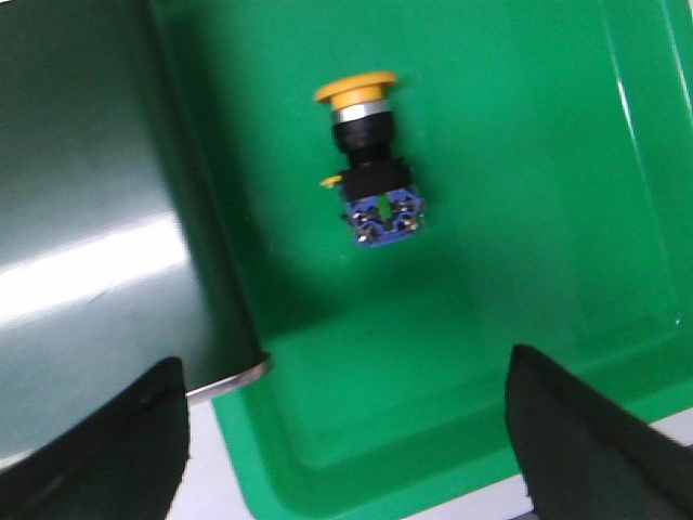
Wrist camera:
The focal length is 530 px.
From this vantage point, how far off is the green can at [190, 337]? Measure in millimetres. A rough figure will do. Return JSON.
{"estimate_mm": null}
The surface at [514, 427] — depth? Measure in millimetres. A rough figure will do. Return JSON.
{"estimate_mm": 111}
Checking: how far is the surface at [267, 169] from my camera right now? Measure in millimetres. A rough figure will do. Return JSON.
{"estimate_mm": 260}
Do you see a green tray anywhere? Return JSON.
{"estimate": true}
